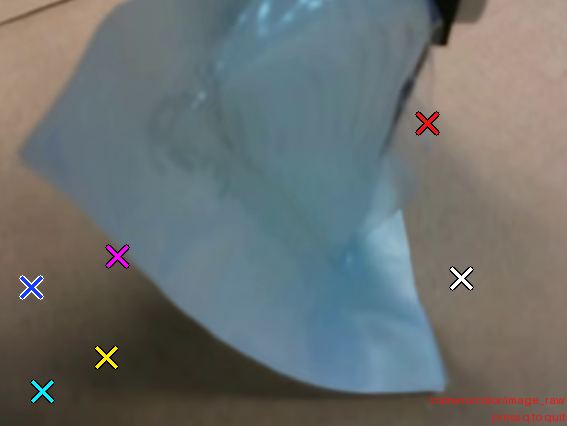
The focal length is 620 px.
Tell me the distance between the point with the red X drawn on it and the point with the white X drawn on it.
3.6 centimetres
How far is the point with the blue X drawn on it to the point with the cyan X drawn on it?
1.8 centimetres
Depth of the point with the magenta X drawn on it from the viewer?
10.4 centimetres
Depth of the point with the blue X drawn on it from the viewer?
10.0 centimetres
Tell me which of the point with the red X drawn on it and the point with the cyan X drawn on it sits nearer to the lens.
the point with the cyan X drawn on it
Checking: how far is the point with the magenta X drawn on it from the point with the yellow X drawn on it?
1.8 centimetres
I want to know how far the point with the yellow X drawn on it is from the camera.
9.3 centimetres
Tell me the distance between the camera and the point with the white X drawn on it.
10.6 centimetres
